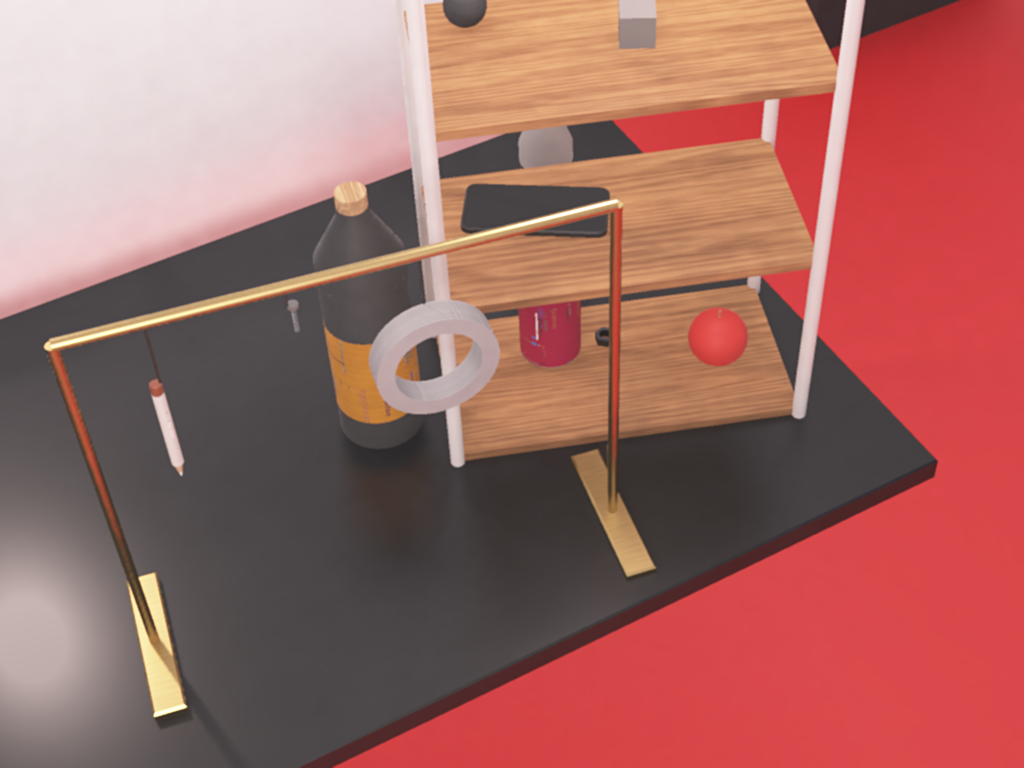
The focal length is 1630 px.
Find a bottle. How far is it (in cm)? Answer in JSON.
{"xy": [363, 319], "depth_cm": 155.0}
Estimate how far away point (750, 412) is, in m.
1.691
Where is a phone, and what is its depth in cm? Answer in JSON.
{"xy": [531, 204], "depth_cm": 159.8}
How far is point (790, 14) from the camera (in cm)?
145.8
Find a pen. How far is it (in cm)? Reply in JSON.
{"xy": [166, 424], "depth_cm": 132.2}
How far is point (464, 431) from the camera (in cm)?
168.8
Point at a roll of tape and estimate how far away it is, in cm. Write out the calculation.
Location: (421, 329)
Endpoints: (376, 385), (490, 328)
Size in the image = sqrt((490 - 376)**2 + (385 - 328)**2) = 127 px
Actual size ~ 10.5 cm
Distance = focal length * actual size / size in the image = 1630 * 10.5 / 127 = 134.8 cm
